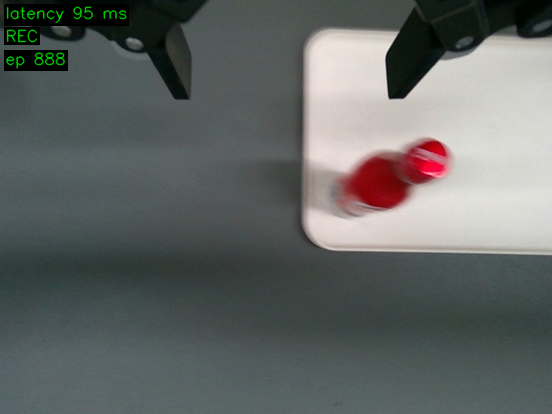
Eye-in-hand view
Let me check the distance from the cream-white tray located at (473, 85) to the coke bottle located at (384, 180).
9.9 in

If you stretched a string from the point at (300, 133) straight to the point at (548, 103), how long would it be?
12.3 in

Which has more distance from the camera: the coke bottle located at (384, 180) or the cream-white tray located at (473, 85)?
the cream-white tray

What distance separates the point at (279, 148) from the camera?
15.6 in

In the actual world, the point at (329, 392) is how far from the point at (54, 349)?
12.3 in

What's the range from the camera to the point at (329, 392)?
14.6 in

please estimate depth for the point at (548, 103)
16.1 in

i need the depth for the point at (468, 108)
16.0 in

